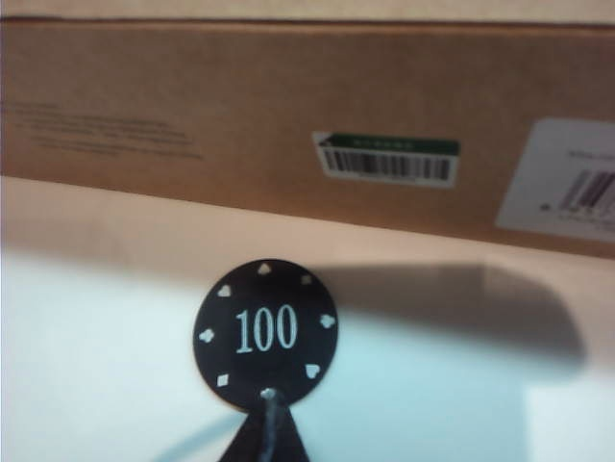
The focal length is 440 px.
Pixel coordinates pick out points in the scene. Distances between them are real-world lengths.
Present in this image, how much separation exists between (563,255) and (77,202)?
5.73 inches

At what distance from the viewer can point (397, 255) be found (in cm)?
11.7

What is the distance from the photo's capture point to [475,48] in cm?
6.1

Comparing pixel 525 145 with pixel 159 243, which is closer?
pixel 525 145

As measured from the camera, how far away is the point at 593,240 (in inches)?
3.92

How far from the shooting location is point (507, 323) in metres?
0.105

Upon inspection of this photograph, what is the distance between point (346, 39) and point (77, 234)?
0.114 m

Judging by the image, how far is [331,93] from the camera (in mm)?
76

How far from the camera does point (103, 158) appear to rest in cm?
12.3

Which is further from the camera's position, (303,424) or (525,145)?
(303,424)

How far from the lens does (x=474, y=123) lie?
75mm

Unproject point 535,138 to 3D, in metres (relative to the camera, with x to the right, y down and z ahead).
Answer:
(0.038, -0.015, 0.074)

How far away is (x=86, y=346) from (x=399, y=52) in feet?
0.374

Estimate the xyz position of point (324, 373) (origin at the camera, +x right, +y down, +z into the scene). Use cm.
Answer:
(0.3, 3.6, 10.8)

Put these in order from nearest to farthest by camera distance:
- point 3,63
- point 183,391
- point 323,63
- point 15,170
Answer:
point 323,63 → point 3,63 → point 183,391 → point 15,170

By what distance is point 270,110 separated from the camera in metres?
0.084

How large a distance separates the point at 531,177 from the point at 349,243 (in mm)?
51
